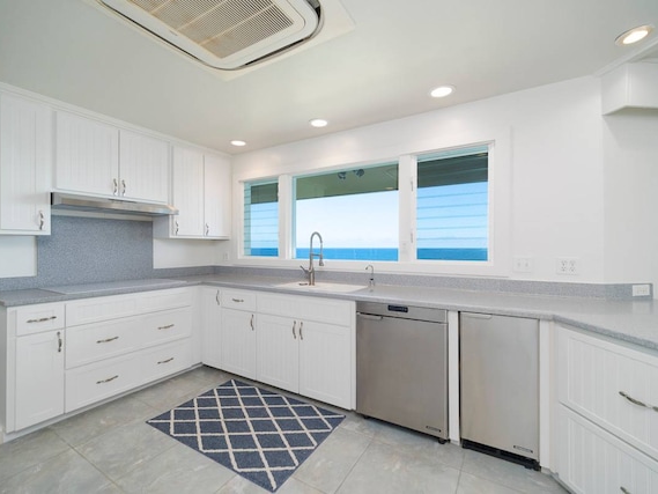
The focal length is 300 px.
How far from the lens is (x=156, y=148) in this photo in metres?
2.99

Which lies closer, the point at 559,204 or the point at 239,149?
the point at 559,204

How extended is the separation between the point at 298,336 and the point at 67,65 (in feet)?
7.69

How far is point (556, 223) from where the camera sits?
206 cm

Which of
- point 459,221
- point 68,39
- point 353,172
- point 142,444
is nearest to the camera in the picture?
point 68,39

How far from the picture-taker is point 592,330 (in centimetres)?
141

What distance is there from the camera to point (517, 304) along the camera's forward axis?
181 cm

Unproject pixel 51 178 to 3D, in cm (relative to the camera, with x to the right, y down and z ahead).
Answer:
(-211, -52, 230)

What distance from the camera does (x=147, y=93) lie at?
7.15 feet

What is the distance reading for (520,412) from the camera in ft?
5.60

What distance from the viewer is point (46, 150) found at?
2260 millimetres

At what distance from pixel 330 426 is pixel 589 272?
2007mm

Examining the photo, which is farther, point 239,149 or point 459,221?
point 239,149

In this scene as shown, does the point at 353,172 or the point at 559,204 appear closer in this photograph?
the point at 559,204

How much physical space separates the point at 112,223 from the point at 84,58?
162 cm

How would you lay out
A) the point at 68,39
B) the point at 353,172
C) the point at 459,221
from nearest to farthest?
the point at 68,39 → the point at 459,221 → the point at 353,172

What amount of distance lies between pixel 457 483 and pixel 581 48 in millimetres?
2455

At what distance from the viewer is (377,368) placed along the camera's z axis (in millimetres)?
2110

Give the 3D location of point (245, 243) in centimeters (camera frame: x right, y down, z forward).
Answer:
(-103, -5, 375)

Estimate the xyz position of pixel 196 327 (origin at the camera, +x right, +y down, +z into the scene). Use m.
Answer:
(-1.34, 0.82, 3.05)

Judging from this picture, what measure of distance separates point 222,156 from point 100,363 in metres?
2.46

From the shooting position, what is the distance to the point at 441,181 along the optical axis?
2573mm

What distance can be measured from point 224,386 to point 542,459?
235cm
